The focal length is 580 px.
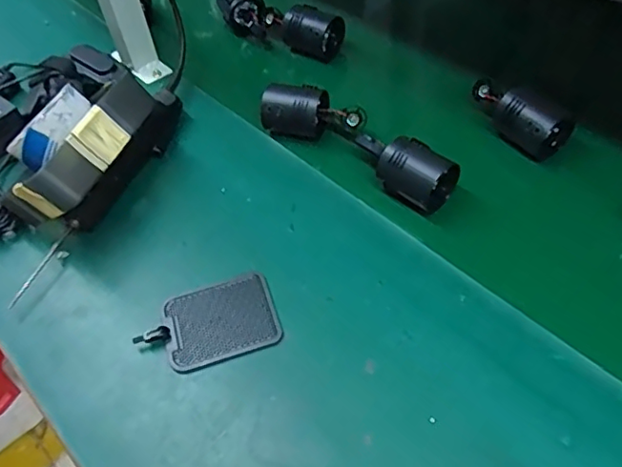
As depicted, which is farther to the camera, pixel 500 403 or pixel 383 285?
pixel 383 285

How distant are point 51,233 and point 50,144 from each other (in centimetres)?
9.7

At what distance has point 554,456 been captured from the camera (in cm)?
42.5

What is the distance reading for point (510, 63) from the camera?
3.378 feet

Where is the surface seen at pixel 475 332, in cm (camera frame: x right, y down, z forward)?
(14.1, 8.5, 49.9)

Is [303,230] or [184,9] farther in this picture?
[184,9]

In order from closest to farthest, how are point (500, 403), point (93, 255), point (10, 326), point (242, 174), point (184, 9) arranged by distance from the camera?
point (500, 403) → point (10, 326) → point (93, 255) → point (242, 174) → point (184, 9)

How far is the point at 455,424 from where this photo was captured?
1.464 feet

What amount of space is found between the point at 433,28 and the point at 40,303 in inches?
35.09

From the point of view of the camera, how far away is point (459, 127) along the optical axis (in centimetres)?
112.3

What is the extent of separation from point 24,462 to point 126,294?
2.998 feet

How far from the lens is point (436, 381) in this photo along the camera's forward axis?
471 millimetres

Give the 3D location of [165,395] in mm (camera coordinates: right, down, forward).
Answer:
(-120, 134, 477)

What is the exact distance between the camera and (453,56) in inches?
44.04

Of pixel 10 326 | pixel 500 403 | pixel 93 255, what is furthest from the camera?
pixel 93 255

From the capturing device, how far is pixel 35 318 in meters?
0.536

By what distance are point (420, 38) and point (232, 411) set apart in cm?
91.2

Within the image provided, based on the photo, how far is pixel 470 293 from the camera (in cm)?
51.8

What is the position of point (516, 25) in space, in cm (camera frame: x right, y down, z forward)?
(35.5, -36.0, 99.9)

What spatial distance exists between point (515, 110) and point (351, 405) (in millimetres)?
358

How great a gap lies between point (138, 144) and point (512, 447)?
0.479 m

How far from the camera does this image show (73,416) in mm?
474

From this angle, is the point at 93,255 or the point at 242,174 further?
the point at 242,174
